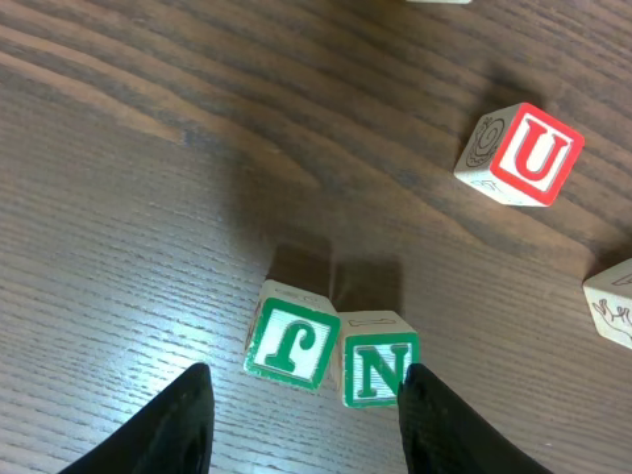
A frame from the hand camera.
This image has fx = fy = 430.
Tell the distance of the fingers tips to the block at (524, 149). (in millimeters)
126 millimeters
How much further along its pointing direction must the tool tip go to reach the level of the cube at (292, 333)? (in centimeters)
5.5 centimeters
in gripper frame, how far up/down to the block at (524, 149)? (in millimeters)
32 millimeters up
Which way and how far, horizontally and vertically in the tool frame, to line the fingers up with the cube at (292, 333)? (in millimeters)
3 millimeters left, then 29 millimeters down
